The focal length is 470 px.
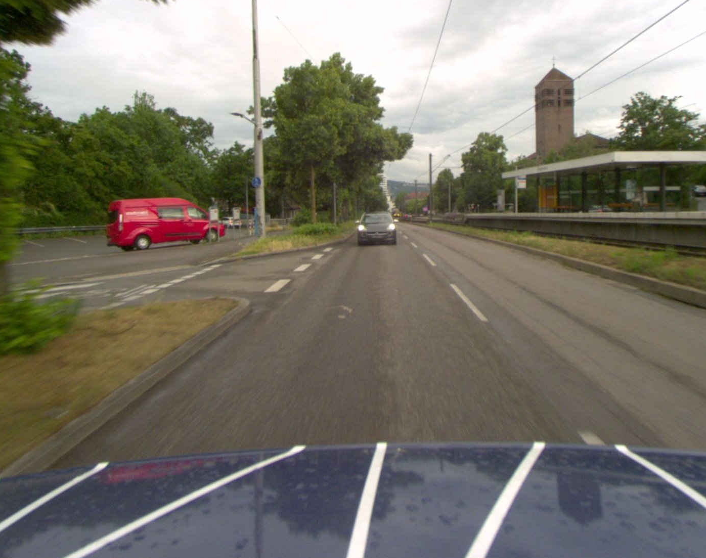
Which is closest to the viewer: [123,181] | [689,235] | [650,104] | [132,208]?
[689,235]

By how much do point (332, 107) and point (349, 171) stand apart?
1093 centimetres

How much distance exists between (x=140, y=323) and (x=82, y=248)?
2139cm

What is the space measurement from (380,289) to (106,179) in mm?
37307

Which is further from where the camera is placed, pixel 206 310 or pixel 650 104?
pixel 650 104

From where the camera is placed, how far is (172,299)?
9.70m

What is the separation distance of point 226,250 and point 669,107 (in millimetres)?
58285

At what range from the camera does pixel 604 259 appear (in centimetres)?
1073

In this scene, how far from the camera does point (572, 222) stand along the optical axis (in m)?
23.6

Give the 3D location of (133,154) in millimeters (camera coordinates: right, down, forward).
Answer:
(-19146, -10934, 40828)

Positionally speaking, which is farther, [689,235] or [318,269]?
[689,235]

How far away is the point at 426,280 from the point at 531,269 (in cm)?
322

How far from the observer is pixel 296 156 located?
73.8 ft

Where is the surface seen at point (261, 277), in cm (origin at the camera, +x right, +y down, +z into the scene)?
(-227, -7, 1191)

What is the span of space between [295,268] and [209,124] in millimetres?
64262

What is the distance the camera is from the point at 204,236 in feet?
76.0

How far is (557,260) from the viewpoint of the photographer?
1222 centimetres

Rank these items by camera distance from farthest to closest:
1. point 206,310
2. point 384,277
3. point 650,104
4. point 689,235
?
point 650,104 → point 689,235 → point 384,277 → point 206,310

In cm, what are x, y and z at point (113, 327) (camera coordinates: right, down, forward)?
(-289, 54, 600)

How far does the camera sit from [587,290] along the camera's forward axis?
8741 mm

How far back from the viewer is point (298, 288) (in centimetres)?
996

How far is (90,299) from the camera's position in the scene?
33.7ft
